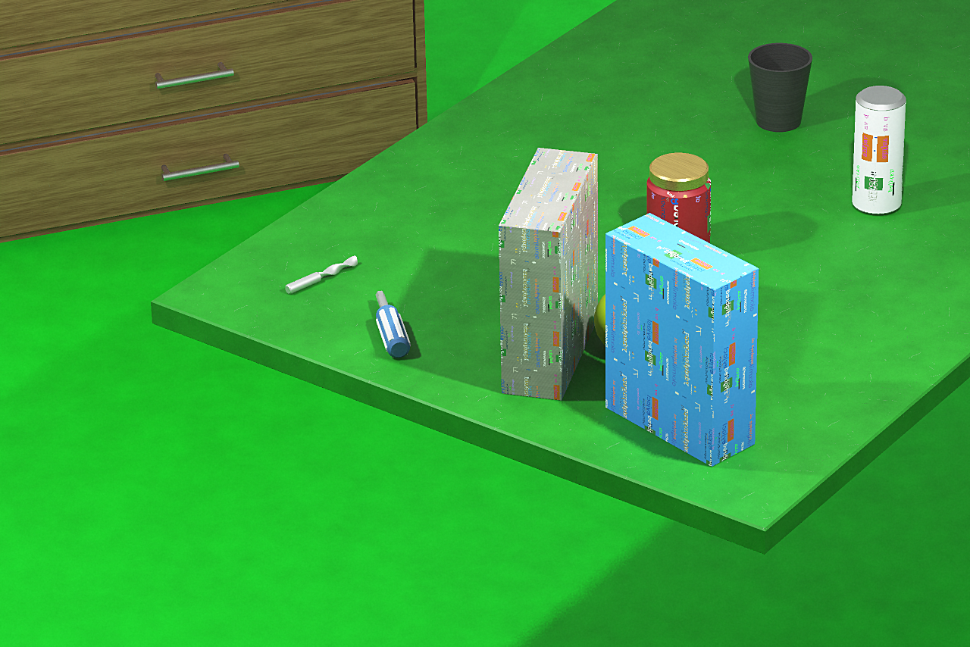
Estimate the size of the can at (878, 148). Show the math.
True size ≈ 14.1 cm
Opposite edges: (876, 215), (881, 86)
Size in the image = √((881 − 876)² + (215 − 86)²) = 129 px
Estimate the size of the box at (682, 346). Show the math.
True size ≈ 21.7 cm
Opposite edges: (682, 229), (682, 450)
Size in the image = 450 − 229 = 221 px
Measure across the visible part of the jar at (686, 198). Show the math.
True size ≈ 6.7 cm
Opposite edges: (646, 198), (710, 198)
Size in the image = 710 − 646 = 64 px
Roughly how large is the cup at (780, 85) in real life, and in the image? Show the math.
True size ≈ 10.1 cm
Opposite edges: (780, 43), (780, 131)
Size in the image = 131 − 43 = 88 px
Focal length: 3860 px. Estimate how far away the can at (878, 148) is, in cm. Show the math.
Depth = focal length × true size ÷ size in the image = 3860 × 14.1 ÷ 129 = 421.9 cm
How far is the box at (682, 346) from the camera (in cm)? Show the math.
Depth = focal length × true size ÷ size in the image = 3860 × 21.7 ÷ 221 = 379.0 cm
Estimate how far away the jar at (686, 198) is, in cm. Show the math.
Depth = focal length × true size ÷ size in the image = 3860 × 6.7 ÷ 64 = 404.1 cm
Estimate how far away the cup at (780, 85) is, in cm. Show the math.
Depth = focal length × true size ÷ size in the image = 3860 × 10.1 ÷ 88 = 443.0 cm
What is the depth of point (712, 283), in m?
3.640
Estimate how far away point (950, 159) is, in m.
4.260
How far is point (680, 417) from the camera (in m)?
3.740
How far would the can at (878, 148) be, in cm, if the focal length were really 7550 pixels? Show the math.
Depth = focal length × true size ÷ size in the image = 7550 × 14.1 ÷ 129 = 825.2 cm
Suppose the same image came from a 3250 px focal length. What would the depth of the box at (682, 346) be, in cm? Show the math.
Depth = focal length × true size ÷ size in the image = 3250 × 21.7 ÷ 221 = 319.1 cm
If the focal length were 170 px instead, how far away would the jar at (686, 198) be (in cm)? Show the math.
Depth = focal length × true size ÷ size in the image = 170 × 6.7 ÷ 64 = 17.8 cm
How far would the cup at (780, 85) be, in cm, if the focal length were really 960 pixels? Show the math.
Depth = focal length × true size ÷ size in the image = 960 × 10.1 ÷ 88 = 110.2 cm
